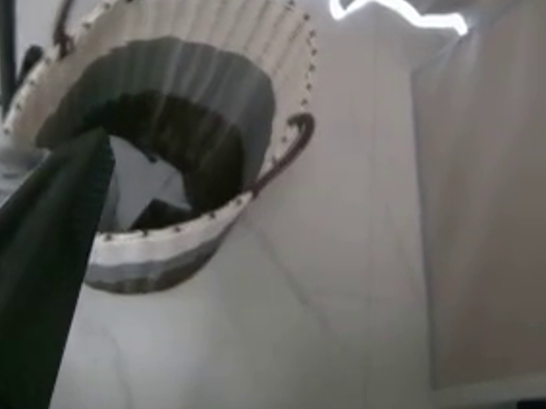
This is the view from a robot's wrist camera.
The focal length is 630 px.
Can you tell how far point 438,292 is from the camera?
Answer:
Somewhere near 134.1 cm.
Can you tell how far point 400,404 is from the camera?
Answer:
Somewhere near 127.0 cm.
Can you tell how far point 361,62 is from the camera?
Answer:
Somewhere near 151.7 cm.
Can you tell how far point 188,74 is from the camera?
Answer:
Somewhere near 109.2 cm.
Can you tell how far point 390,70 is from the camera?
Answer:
Somewhere near 154.4 cm.
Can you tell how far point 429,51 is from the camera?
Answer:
Somewhere near 160.3 cm.
